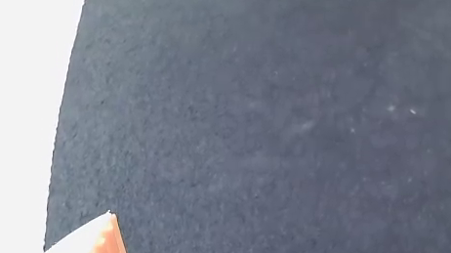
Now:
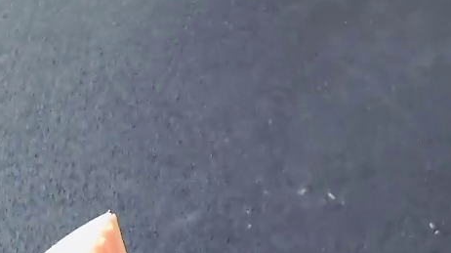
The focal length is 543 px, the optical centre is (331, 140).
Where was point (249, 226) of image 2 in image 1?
[352, 130]
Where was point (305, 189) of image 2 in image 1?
[393, 107]
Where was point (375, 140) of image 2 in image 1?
[442, 77]
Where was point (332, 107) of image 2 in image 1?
[410, 56]
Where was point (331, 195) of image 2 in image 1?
[413, 111]
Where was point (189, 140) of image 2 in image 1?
[304, 75]
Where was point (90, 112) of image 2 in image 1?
[218, 57]
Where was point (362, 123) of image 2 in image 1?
[432, 66]
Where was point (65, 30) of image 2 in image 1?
[191, 3]
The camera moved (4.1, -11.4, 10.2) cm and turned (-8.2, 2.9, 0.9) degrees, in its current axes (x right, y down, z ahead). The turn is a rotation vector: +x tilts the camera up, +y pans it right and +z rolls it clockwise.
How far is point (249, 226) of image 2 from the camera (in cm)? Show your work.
Same point in image 1: (352, 130)
Lens distortion: small
Corrected for the turn = (352, 130) rotated by (8.2, -2.9, -0.9) degrees = (324, 51)
Shift in y = 51 − 226 = -175 px
Pixels from centre = 51 − 140 = -89 px
Depth = (focal length × move down − pixels from centre × move ahead) ÷ shift = (543 × (-11.4) − (-89) × 10.2) ÷ (-175) = (-6190.2 − (-907.8)) ÷ (-175) = -5282.4 ÷ (-175) = 30.2 cm
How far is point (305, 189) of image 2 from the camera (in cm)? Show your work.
Same point in image 1: (393, 107)
Lens distortion: small
Corrected for the turn = (393, 107) rotated by (8.2, -2.9, -0.9) degrees = (365, 27)
Shift in y = 27 − 189 = -162 px
Pixels from centre = 27 − 140 = -113 px
Depth = (focal length × move down − pixels from centre × move ahead) ÷ shift = (543 × (-11.4) − (-113) × 10.2) ÷ (-162) = (-6190.2 − (-1152.6)) ÷ (-162) = -5037.6 ÷ (-162) = 31.1 cm
